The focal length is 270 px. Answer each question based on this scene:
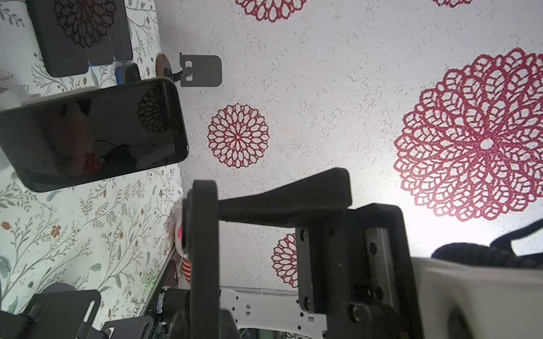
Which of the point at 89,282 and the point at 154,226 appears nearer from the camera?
the point at 89,282

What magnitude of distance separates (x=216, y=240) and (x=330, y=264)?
11.6 centimetres

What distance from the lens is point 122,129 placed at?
0.198 meters

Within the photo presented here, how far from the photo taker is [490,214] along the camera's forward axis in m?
0.845

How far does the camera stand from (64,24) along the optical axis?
27.6cm

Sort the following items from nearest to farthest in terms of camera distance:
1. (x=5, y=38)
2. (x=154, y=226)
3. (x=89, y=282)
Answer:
(x=5, y=38), (x=89, y=282), (x=154, y=226)

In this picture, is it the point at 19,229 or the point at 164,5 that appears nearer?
the point at 19,229

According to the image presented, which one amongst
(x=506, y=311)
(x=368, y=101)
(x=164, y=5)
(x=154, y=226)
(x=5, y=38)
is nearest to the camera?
(x=506, y=311)

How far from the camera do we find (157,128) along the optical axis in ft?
0.685

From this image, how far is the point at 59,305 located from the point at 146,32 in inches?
20.42

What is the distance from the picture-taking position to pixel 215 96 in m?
0.711

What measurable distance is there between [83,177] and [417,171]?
2.594 feet

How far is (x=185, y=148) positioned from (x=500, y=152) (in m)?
0.816

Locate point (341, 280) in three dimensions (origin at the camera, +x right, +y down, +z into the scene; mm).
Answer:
(35, 57, 162)

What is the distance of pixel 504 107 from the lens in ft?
2.474

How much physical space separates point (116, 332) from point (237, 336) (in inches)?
11.39

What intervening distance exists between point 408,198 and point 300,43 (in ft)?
1.570

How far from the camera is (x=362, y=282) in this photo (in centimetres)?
15.7

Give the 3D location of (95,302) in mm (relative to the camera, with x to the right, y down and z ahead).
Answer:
(-127, 91, 172)

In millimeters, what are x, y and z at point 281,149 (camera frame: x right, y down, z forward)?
(17, -51, 770)

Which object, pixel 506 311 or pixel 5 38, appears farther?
pixel 5 38

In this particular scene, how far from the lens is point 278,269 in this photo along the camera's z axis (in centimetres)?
90.1

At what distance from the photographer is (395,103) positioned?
2.435ft
